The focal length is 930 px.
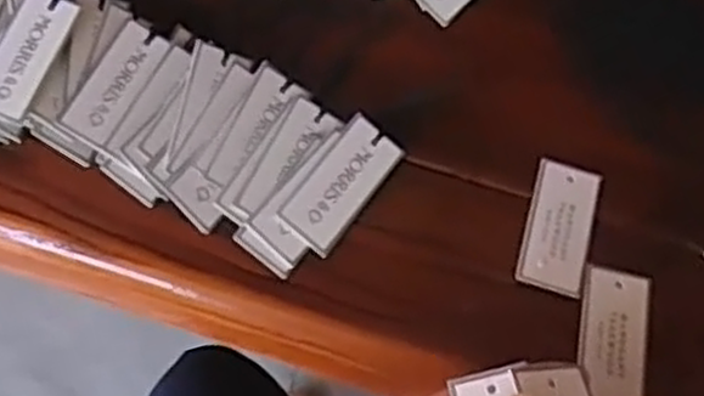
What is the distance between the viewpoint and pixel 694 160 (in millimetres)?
414

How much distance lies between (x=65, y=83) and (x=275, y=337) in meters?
0.137

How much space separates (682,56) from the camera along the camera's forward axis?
45.0 centimetres

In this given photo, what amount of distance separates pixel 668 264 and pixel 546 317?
0.059 meters

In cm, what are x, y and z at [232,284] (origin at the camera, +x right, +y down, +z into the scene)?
(-4.8, 3.5, 37.0)

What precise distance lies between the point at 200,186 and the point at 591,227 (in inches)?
6.45

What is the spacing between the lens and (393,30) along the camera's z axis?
0.425 metres

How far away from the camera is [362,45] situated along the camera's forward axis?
419 millimetres

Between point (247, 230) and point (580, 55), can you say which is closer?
point (247, 230)

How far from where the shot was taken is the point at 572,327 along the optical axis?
1.237ft

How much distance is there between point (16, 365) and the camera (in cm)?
107.3

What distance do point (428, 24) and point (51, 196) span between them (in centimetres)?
18.7

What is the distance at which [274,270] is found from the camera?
14.52 inches

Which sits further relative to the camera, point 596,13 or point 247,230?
point 596,13

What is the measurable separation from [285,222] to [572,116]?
143 mm

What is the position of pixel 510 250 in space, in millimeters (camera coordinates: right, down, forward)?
(64, 22, 389)

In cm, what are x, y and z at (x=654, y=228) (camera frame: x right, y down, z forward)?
(12.6, 1.3, 40.1)

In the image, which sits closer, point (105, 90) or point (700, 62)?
point (105, 90)

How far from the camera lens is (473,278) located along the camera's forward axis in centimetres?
38.4

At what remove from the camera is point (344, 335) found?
373 millimetres

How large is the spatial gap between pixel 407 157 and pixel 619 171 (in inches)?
3.62
